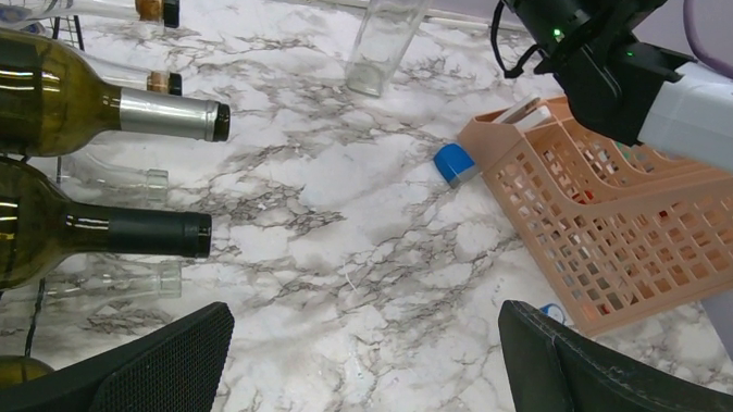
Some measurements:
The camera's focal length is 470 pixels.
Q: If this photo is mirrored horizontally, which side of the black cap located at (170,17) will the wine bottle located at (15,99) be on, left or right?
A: Right
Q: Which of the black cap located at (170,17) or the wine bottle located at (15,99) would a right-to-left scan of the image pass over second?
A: The wine bottle
